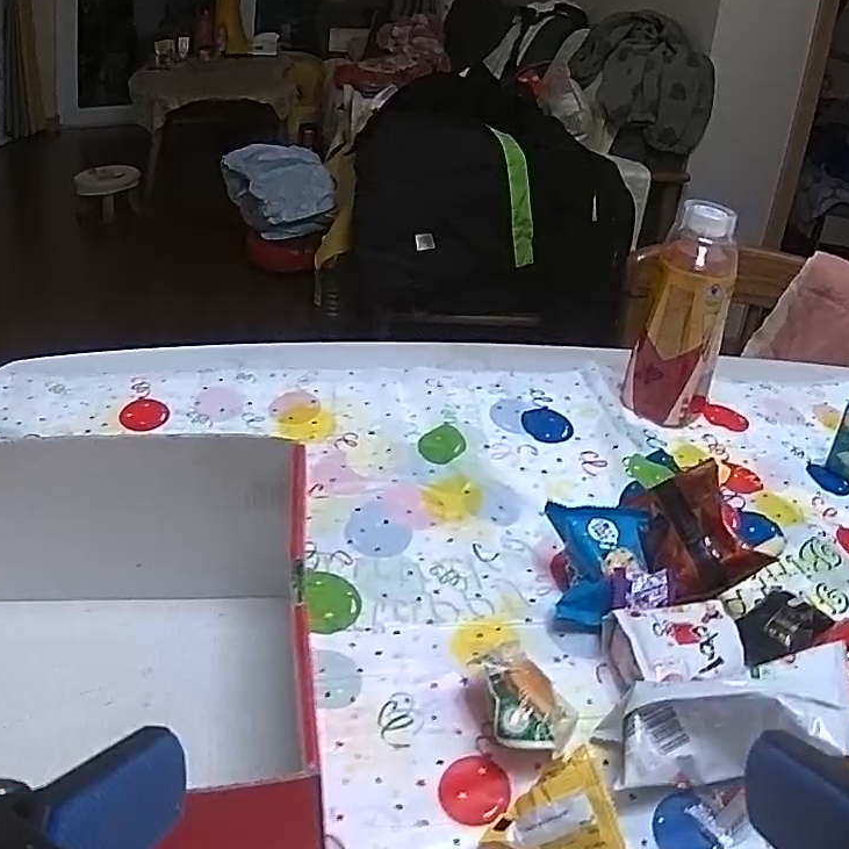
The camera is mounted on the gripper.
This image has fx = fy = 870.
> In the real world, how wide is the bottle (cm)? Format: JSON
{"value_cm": 6.2}
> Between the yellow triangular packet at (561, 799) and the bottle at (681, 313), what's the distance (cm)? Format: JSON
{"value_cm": 42.3}
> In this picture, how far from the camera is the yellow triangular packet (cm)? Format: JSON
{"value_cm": 36.9}
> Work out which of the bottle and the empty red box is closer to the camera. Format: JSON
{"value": "empty red box"}
